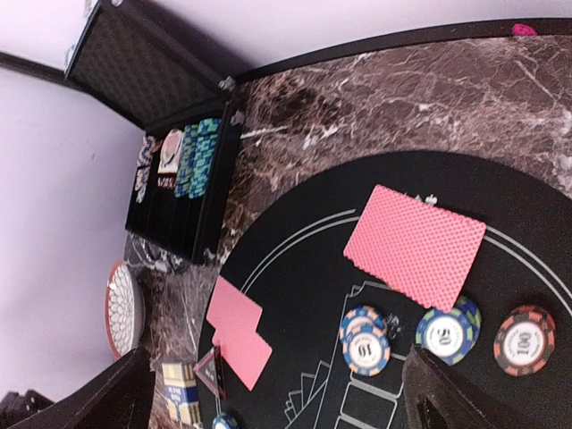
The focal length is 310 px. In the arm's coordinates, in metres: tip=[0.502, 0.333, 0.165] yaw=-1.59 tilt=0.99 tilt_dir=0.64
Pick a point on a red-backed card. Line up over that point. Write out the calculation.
Red-backed card: at (417, 246)
Spot straight below the gripper: (416, 326)
Gap right in the picture ≈ 0.006 m
Gap up in the picture ≈ 0.058 m
Picture right, in the arm's axes = (cos(yaw), sin(yaw)) = (cos(-1.59), sin(-1.59)) = (-0.019, -1.000)
Picture up, in the arm's axes = (-sin(yaw), cos(yaw)) = (1.000, -0.019)
Move = gap right * picture right + gap up * picture up = 0.006 * (-0.019, -1.000) + 0.058 * (1.000, -0.019) = (0.058, -0.007) m
New position = tip + move = (0.502, 0.333) + (0.058, -0.007) = (0.560, 0.326) m
Distance to move = sqrt(0.058^2 + (-0.007)^2) = 0.058 m
Lined up before the move (within 0.02 m)? 0.058 >= 0.02, so no
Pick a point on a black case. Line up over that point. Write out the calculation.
Black case: at (136, 62)
Spot straight below the gripper: (416, 326)
Gap right in the picture ≈ -0.269 m
Gap up in the picture ≈ 0.326 m
Picture right, in the arm's axes = (cos(yaw), sin(yaw)) = (cos(-1.59), sin(-1.59)) = (-0.019, -1.000)
Picture up, in the arm's axes = (-sin(yaw), cos(yaw)) = (1.000, -0.019)
Move = gap right * picture right + gap up * picture up = -0.269 * (-0.019, -1.000) + 0.326 * (1.000, -0.019) = (0.331, 0.263) m
New position = tip + move = (0.502, 0.333) + (0.331, 0.263) = (0.833, 0.596) m
Distance to move = sqrt(0.331^2 + 0.263^2) = 0.423 m
Lined up before the move (within 0.02 m)? 0.423 >= 0.02, so no
